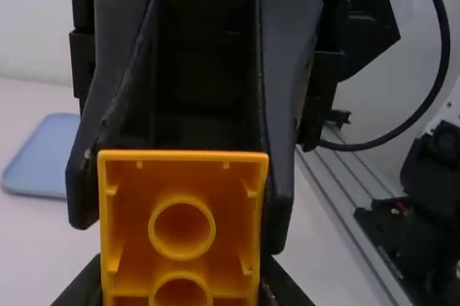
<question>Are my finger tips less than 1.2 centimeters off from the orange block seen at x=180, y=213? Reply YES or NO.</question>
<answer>NO.</answer>
